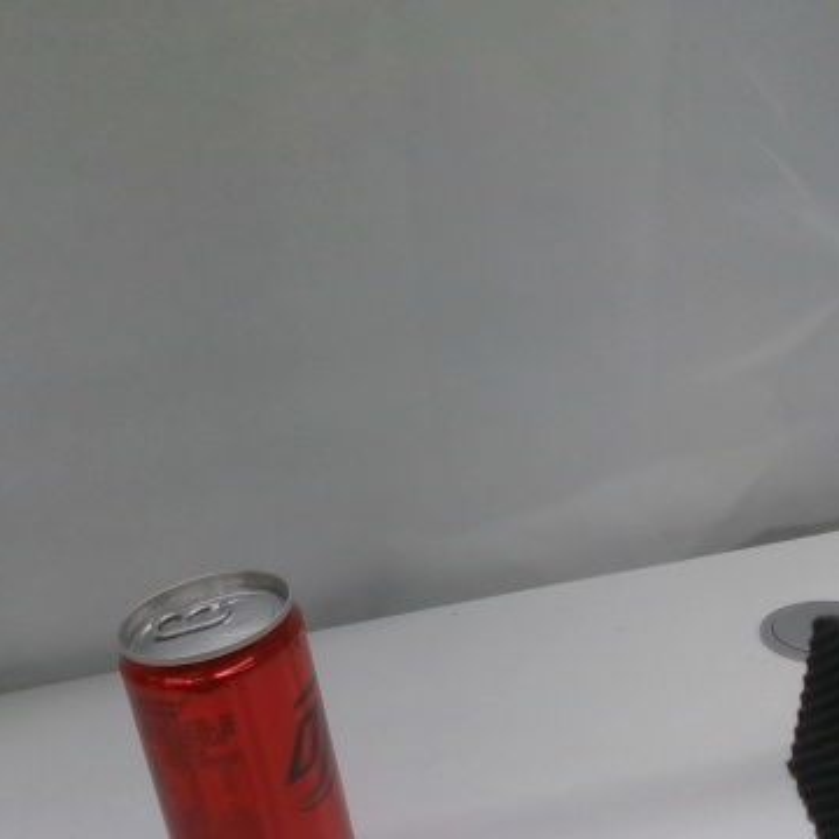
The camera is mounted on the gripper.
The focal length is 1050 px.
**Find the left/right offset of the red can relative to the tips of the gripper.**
38 mm left.

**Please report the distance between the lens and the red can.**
293 mm.

